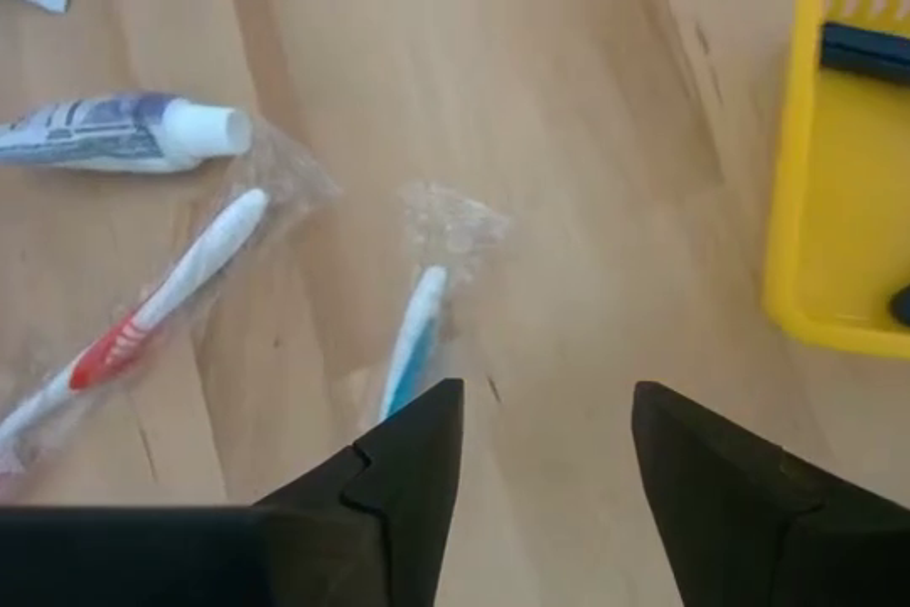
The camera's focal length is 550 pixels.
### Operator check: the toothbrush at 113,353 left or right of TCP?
Left, no doubt.

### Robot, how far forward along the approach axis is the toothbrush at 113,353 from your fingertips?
7.6 cm.

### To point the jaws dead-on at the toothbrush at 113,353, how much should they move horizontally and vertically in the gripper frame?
Go 15.0 cm left and 2.7 cm down.

